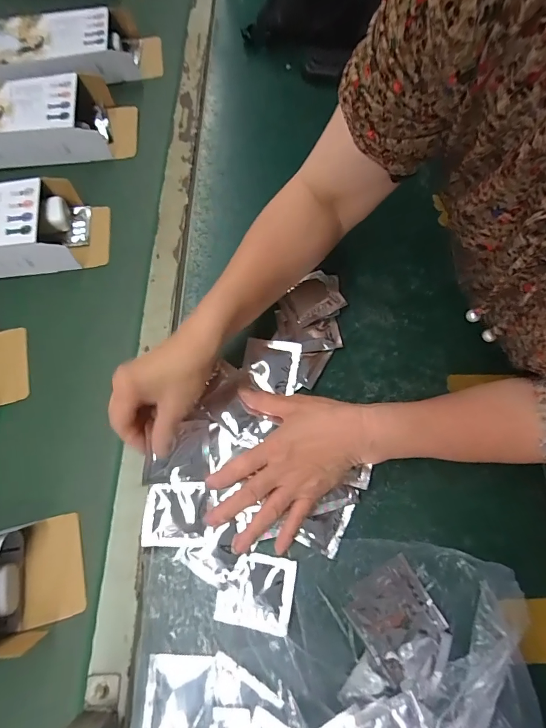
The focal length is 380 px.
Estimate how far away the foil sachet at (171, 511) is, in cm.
39.7
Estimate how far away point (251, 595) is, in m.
0.366
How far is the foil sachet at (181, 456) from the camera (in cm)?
40.0
